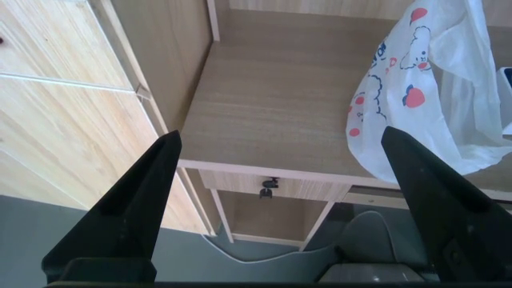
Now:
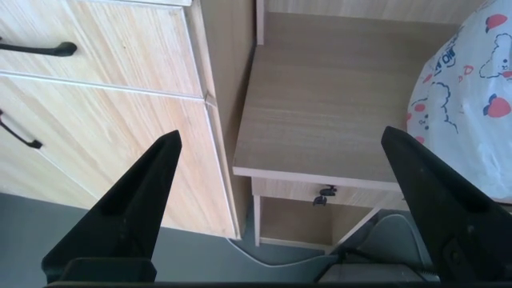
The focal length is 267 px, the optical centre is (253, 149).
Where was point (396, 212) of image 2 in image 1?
[368, 208]
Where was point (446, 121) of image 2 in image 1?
[378, 112]
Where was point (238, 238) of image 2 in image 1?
[212, 234]
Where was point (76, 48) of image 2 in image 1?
[2, 40]
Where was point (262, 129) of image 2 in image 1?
[207, 122]
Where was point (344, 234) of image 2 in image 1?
[310, 229]
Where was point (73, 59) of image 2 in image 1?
[2, 52]
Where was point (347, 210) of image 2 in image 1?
[312, 205]
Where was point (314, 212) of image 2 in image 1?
[286, 208]
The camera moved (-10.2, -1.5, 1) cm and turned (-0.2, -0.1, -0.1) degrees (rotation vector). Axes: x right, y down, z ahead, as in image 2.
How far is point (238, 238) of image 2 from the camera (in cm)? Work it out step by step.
In image 1: (212, 234)
Lens distortion: small
Corrected for the turn = (212, 234) rotated by (0.2, 0.1, 0.1) degrees = (212, 233)
Shift in x = 212 - 238 = -26 px
Pixels from centre = 212 - 253 = -41 px
Depth = (focal length * move right - pixels from centre * move ahead) / shift = (267 * (-10.2) - (-41) * 1) / (-26) = (-2723.4 - (-41)) / (-26) = -2682.4 / (-26) = 103.2 cm
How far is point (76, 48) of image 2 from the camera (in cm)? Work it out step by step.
In image 1: (2, 40)
Lens distortion: small
Corrected for the turn = (2, 40) rotated by (0.2, 0.1, 0.1) degrees = (3, 39)
Shift in x = 3 - 76 = -73 px
Pixels from centre = 3 - 253 = -250 px
Depth = (focal length * move right - pixels from centre * move ahead) / shift = (267 * (-10.2) - (-250) * 1) / (-73) = (-2723.4 - (-250)) / (-73) = -2473.4 / (-73) = 33.9 cm
